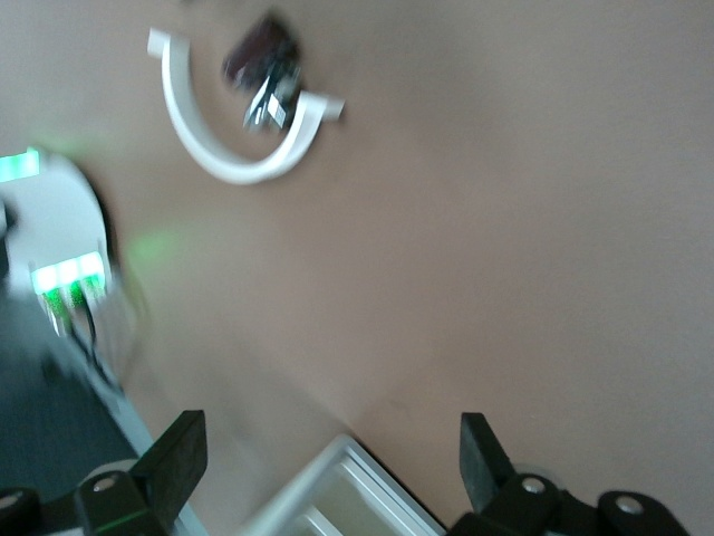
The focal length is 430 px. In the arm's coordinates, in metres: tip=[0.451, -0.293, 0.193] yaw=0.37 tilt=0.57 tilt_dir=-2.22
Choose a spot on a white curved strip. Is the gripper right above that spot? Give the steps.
White curved strip: at (214, 156)
Going straight down, the gripper lands at: (471, 268)
Error right in the image ≈ -0.238 m
Error up in the image ≈ 0.075 m
Image right, in the arm's axes = (cos(yaw), sin(yaw)) = (cos(0.37), sin(0.37)) = (0.932, 0.362)
Image up, in the arm's axes = (-sin(yaw), cos(yaw)) = (-0.362, 0.932)
Move = error right × image right + error up × image up = -0.238 × (0.932, 0.362) + 0.075 × (-0.362, 0.932) = (-0.249, -0.016) m
Target = tip + move = (0.451, -0.293) + (-0.249, -0.016) = (0.202, -0.309) m
Distance to move = √((-0.249)² + (-0.016)²) = 0.250 m
Lined up (within 0.02 m)? 0.250 ≥ 0.02, so no
